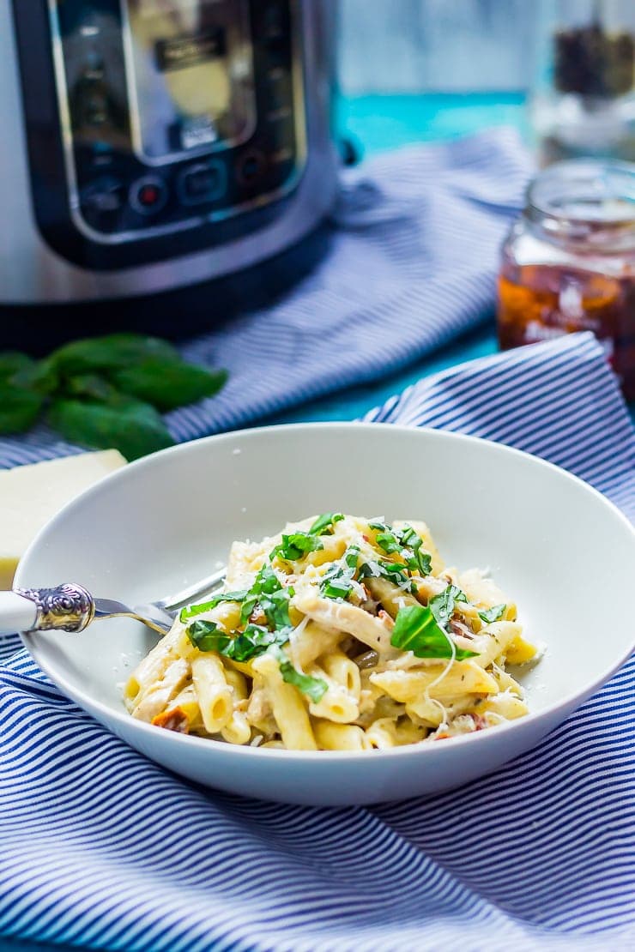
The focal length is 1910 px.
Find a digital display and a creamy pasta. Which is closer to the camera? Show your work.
Digital display: pixel (190, 51), depth: about 100.4 cm
Creamy pasta: pixel (336, 645), depth: about 72.7 cm
Comparison: 72.7 < 100.4
Closer to the camera: creamy pasta
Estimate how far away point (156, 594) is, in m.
0.82
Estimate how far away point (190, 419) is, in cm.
98.2
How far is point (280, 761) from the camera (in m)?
0.66
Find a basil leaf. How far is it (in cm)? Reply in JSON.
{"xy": [111, 353], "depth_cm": 97.1}
